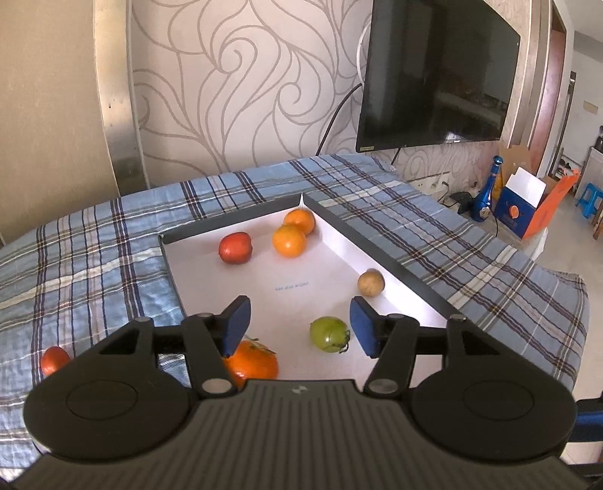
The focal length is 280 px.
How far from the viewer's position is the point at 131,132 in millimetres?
371

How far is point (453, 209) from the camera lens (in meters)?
1.110

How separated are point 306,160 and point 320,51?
27.0cm

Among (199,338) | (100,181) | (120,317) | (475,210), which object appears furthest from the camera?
(475,210)

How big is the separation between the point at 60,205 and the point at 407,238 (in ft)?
1.831

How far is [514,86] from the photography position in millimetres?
1019

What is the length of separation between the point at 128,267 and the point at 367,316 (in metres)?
0.269

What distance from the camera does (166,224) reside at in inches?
12.97

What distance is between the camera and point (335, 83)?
57.7 centimetres

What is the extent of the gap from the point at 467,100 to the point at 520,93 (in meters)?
0.880

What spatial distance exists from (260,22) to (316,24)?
0.128m

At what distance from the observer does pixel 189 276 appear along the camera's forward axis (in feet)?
0.849

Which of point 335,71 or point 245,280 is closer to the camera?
point 245,280

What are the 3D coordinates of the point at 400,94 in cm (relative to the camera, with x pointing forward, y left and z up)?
(57.7, -23.7, 33.7)

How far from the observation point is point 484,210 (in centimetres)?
106.1

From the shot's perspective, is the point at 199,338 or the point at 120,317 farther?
the point at 120,317

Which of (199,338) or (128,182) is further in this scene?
(128,182)

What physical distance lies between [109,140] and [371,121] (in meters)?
0.525

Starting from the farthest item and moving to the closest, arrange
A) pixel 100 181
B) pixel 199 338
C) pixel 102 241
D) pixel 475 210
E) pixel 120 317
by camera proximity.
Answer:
pixel 475 210
pixel 100 181
pixel 102 241
pixel 120 317
pixel 199 338

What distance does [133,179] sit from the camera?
1.353 feet

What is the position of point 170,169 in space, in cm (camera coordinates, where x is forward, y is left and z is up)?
(50.1, 25.5, 13.2)

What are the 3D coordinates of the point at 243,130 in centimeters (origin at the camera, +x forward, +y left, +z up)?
(53.9, 11.6, 21.7)

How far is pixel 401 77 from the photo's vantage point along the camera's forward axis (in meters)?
0.547
